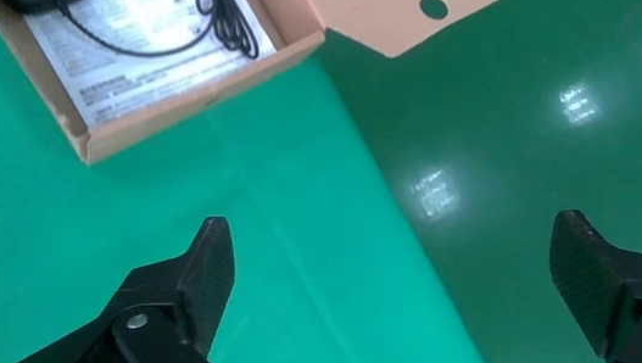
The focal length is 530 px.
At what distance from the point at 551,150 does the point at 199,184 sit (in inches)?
14.14

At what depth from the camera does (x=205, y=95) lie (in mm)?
351

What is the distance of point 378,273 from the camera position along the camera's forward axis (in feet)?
1.381

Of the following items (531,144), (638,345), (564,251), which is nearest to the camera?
(638,345)

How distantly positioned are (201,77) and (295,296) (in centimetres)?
17.3

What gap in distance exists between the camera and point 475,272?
1.515 feet

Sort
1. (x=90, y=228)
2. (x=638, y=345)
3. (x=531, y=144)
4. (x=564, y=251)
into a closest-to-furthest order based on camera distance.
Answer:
1. (x=638, y=345)
2. (x=564, y=251)
3. (x=90, y=228)
4. (x=531, y=144)

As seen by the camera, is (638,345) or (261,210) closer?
(638,345)

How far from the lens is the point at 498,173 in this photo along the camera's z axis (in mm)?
498

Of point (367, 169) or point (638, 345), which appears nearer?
point (638, 345)

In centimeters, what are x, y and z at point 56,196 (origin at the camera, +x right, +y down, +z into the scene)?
(-16.3, 1.0, 33.8)

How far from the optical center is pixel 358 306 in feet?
1.338

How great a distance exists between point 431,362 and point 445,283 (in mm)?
67

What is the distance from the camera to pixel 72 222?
338 mm

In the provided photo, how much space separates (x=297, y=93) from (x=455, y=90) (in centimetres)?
16.1

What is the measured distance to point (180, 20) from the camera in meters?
0.395

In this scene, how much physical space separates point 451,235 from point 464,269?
0.032 metres

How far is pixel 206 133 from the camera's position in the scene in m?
0.387

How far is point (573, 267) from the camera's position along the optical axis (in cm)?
13.4

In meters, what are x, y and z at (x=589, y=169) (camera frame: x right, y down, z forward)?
(0.286, -0.012, 0.549)

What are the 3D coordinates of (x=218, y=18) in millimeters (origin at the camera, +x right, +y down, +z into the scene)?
(-75, -120, 406)

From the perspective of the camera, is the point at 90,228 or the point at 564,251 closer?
the point at 564,251

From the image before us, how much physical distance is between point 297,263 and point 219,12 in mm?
195
